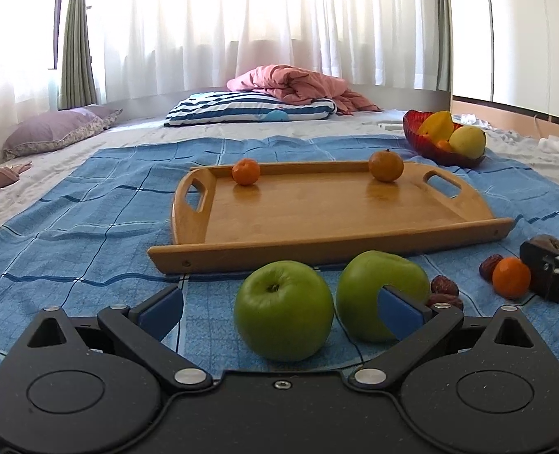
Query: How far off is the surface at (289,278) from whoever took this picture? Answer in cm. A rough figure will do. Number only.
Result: 16
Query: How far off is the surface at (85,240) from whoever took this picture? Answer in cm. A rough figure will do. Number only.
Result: 30
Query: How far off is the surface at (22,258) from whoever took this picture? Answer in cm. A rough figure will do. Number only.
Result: 25
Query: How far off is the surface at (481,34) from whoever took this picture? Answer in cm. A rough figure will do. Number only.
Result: 114
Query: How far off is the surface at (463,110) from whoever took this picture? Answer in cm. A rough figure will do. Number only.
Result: 149
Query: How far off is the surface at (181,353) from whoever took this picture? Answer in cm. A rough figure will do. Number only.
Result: 17
